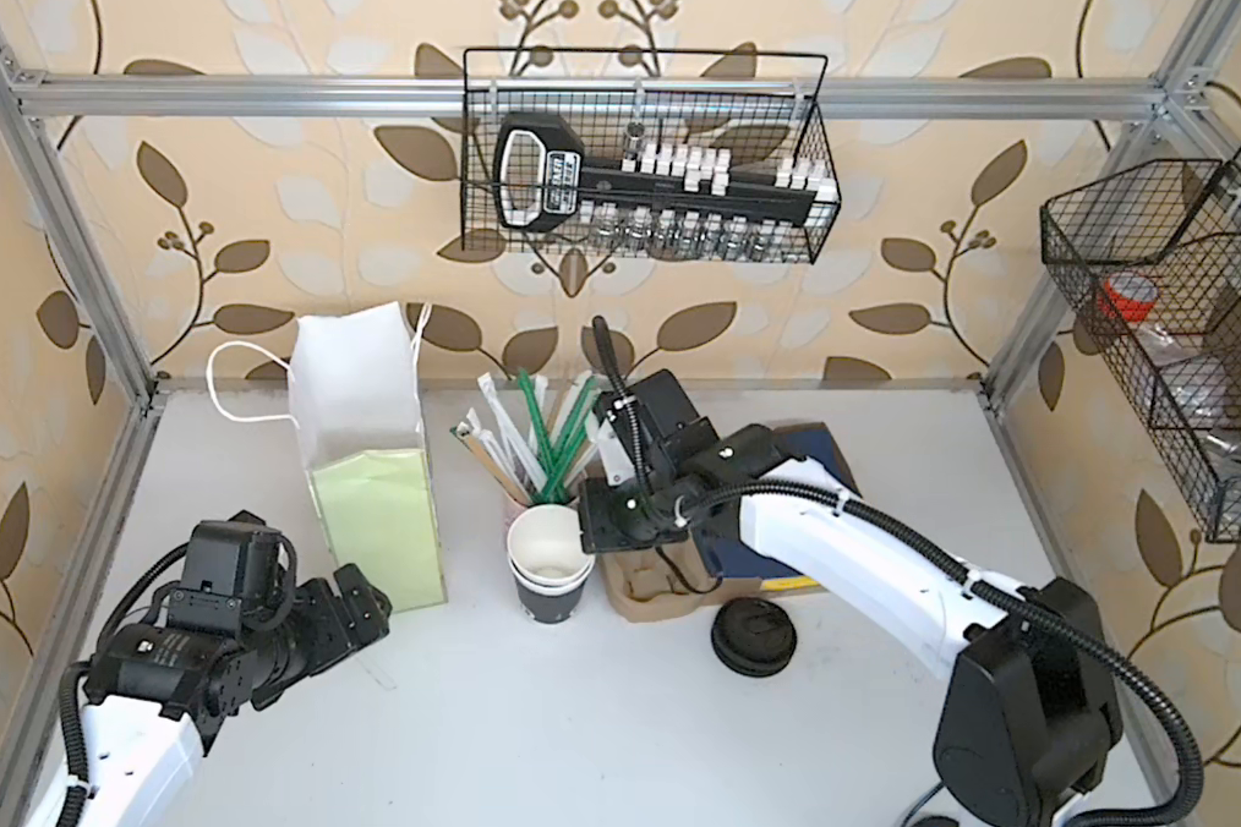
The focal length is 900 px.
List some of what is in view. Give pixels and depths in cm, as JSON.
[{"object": "black plastic cup lid", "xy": [752, 636], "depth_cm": 96.3}, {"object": "black tool in basket", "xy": [544, 182], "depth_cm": 86.1}, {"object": "red item in basket", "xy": [1126, 296], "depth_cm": 88.8}]
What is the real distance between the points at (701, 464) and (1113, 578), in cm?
70.1
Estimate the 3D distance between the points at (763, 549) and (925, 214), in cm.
64.4
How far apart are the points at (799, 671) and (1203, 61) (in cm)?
72.0
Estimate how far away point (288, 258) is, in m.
1.106
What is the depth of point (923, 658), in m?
0.540
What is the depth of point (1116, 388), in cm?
79.9
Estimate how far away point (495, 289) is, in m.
1.139
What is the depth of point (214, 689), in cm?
54.6
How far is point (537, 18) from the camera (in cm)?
88.9
